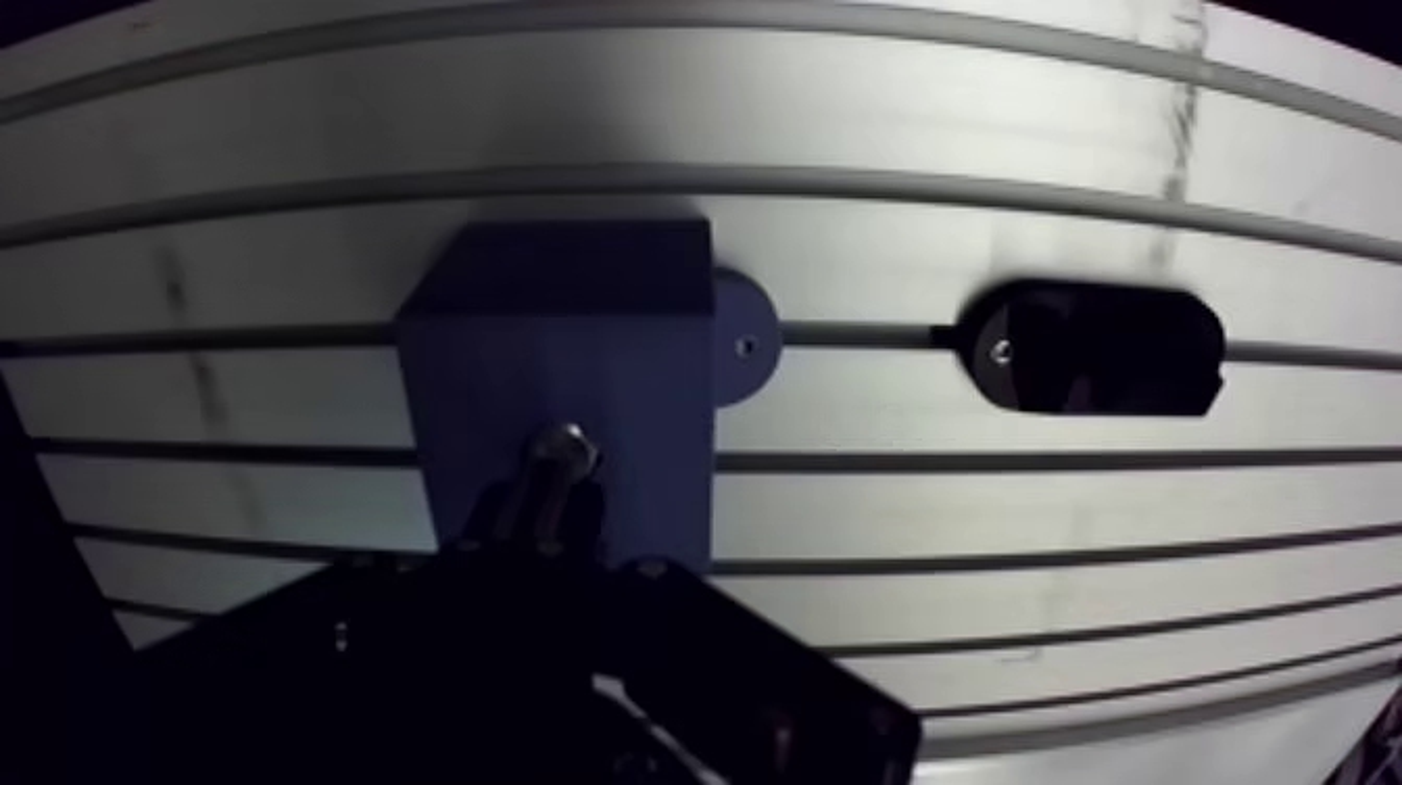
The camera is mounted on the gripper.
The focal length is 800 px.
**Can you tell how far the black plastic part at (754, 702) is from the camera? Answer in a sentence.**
The distance between the lens and the black plastic part at (754, 702) is 10.2 cm.

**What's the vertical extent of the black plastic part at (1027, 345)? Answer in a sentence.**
The black plastic part at (1027, 345) rises 3.3 cm from the tabletop.

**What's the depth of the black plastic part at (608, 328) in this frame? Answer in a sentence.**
The black plastic part at (608, 328) is at a depth of 17.6 cm.

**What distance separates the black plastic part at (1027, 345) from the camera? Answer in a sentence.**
By my estimate, the black plastic part at (1027, 345) is 24.2 cm from the camera.

